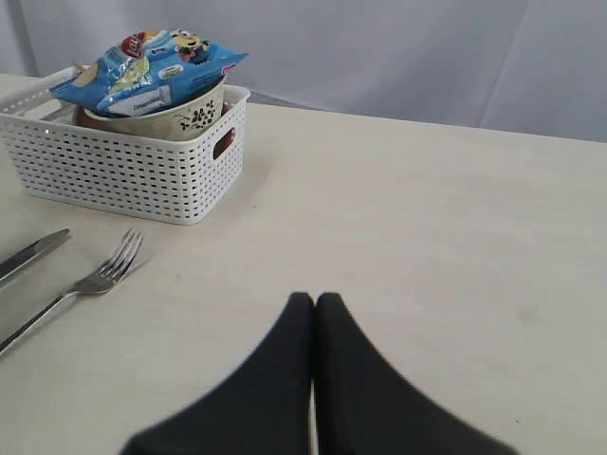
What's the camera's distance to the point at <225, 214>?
I'd say 0.465 metres.

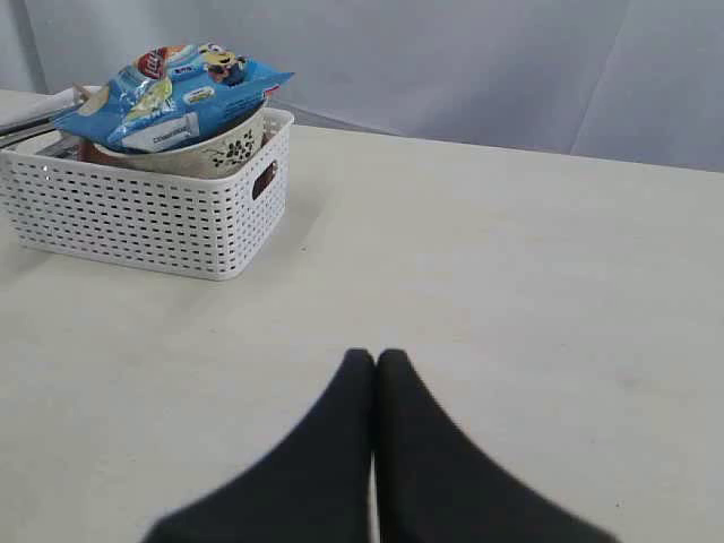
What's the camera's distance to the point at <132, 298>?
I'd say 0.420 metres.

